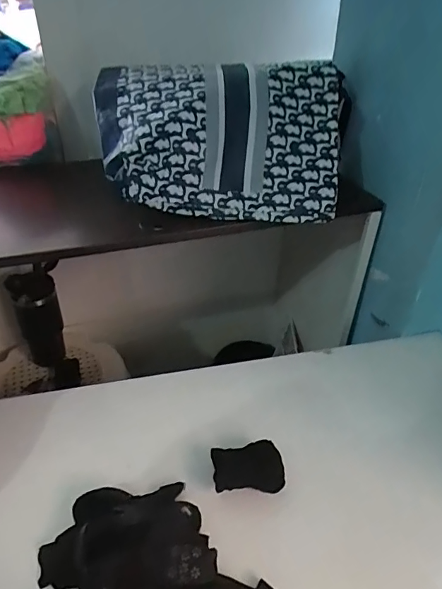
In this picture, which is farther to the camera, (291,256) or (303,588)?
(291,256)

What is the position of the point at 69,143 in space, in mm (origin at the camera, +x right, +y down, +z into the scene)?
(-276, -276, 811)

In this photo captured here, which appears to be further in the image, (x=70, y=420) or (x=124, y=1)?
(x=70, y=420)

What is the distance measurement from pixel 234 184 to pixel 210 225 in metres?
0.075

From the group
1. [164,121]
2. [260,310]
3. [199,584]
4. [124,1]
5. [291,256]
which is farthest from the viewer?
[260,310]

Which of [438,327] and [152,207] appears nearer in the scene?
[152,207]

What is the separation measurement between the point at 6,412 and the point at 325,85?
0.702m

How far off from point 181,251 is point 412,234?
49.5cm

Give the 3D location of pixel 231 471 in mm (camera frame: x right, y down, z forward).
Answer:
(13, 227, 572)

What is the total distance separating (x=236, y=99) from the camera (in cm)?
67.7

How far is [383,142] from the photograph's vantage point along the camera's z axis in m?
0.766

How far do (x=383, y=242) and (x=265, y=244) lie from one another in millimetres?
324

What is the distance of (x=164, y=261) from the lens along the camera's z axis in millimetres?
1026

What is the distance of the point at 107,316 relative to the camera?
1.135m

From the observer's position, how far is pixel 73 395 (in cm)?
69.5

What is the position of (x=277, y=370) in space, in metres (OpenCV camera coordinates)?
(0.092, 0.124, 0.729)

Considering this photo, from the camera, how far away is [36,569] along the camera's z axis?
0.498 meters

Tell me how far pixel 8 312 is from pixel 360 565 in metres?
0.880

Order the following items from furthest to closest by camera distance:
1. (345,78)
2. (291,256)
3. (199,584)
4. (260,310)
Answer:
(260,310) → (291,256) → (345,78) → (199,584)

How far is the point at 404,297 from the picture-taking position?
78.8cm

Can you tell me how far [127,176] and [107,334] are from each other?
2.035 ft

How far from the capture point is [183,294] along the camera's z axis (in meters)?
1.146

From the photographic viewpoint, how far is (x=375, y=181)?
80.5cm
